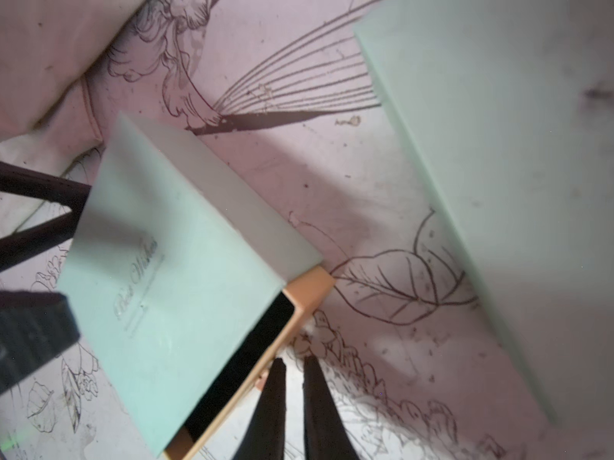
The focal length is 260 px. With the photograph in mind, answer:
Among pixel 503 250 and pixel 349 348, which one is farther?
pixel 349 348

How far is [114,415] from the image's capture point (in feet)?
0.551

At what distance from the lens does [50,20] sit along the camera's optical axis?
14.9cm

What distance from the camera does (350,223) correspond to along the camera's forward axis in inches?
4.02

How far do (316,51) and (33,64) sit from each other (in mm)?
188

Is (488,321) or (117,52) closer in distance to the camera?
(488,321)

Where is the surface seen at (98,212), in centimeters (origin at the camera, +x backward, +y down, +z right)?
(-10.4, -0.7, -8.8)

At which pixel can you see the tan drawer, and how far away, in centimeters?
(310, 286), 8.7 centimeters

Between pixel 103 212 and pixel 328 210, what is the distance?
0.305 ft

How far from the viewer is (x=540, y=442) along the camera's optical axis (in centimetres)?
8.5

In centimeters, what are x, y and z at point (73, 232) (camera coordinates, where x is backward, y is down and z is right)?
(-12.0, 0.1, -11.4)

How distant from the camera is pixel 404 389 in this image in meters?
0.099

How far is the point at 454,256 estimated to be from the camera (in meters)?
0.090

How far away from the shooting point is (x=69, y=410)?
0.623 ft

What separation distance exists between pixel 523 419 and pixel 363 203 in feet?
0.266

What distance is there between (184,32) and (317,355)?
0.158m

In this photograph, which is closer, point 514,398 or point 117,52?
point 514,398

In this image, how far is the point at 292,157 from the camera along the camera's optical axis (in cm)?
10.9
